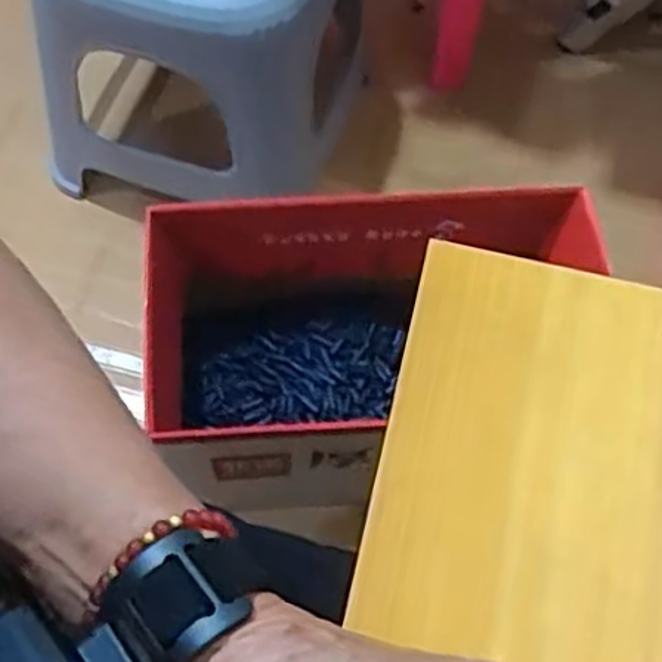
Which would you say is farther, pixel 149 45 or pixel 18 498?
pixel 149 45

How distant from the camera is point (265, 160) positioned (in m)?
0.905

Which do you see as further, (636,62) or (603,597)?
(636,62)

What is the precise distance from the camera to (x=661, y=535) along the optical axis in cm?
36.2

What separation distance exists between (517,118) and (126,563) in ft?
3.469

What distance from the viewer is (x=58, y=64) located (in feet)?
2.799

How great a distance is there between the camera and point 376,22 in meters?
1.189

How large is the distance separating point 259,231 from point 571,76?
562mm

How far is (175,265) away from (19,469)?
544 millimetres

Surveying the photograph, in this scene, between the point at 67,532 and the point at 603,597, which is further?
the point at 603,597

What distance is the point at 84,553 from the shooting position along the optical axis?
0.944ft

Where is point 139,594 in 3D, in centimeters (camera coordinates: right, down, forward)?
(-5.8, 7.9, 27.3)

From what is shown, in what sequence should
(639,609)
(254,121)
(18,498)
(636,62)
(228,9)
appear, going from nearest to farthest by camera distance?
(18,498), (639,609), (228,9), (254,121), (636,62)

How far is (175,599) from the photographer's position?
0.269 meters

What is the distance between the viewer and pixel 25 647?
0.280 meters

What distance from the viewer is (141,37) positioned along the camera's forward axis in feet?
2.569

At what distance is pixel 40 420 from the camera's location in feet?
0.991

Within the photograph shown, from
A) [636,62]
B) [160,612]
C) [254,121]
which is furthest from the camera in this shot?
[636,62]

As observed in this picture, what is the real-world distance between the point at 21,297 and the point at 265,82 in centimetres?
53.7

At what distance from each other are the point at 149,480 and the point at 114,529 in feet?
0.067

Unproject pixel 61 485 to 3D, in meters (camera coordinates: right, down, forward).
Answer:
(-0.088, 0.050, 0.293)

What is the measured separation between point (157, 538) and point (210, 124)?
31.55 inches

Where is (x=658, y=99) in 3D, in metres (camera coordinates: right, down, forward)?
(0.404, -0.286, 1.146)
